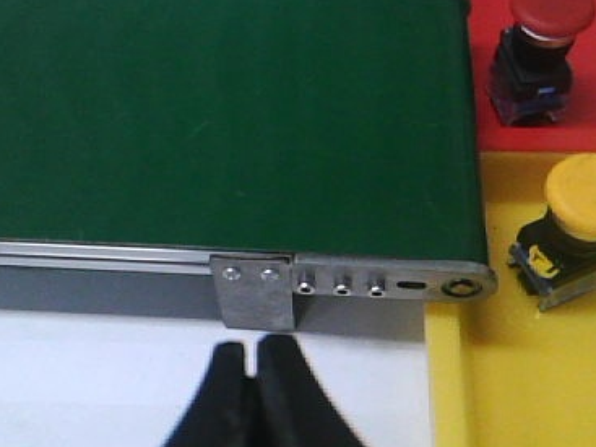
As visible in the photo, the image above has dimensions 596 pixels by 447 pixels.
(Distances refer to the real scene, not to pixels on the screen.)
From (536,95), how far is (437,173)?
103 millimetres

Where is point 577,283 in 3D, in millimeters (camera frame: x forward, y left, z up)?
(365, -123, -26)

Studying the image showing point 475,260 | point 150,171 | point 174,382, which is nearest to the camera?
point 475,260

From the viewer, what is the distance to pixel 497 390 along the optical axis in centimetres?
36.4

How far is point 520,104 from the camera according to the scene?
416 millimetres

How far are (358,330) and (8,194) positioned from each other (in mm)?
170

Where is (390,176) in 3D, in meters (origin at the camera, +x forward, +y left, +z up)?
(0.340, -0.039, 0.020)

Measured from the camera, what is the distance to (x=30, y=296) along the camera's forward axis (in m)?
0.389

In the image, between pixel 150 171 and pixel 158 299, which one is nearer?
pixel 150 171

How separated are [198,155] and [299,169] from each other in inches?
1.76

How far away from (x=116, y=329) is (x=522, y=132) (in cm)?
21.9

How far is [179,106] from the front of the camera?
1.181 ft

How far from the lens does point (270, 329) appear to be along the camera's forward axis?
1.242 ft

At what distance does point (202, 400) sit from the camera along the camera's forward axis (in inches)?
3.69

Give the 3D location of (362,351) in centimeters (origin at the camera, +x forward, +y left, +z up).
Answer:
(37.6, -3.0, -5.9)

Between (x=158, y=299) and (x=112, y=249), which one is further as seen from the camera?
(x=158, y=299)

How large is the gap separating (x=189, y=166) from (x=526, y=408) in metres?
0.180

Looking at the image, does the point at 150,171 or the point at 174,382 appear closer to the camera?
the point at 150,171

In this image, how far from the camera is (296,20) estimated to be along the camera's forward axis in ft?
1.264

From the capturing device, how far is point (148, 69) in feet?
1.217

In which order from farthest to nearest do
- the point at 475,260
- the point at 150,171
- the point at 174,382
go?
the point at 174,382 → the point at 150,171 → the point at 475,260

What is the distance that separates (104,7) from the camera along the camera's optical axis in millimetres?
391

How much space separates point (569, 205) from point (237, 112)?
144mm
